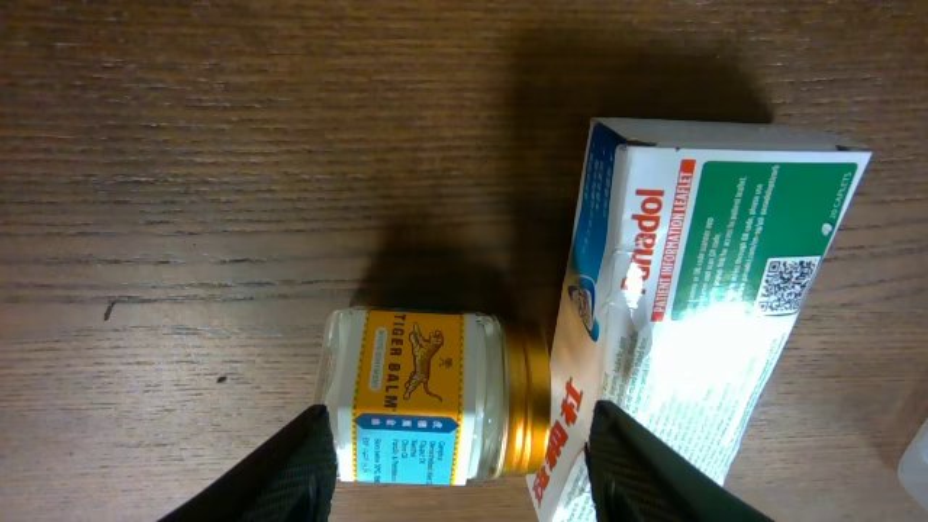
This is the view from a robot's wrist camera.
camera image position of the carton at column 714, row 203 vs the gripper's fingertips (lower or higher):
Higher
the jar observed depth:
4.0in
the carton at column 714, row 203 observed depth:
3.5in
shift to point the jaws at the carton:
Right by 1.9in, then up by 1.7in
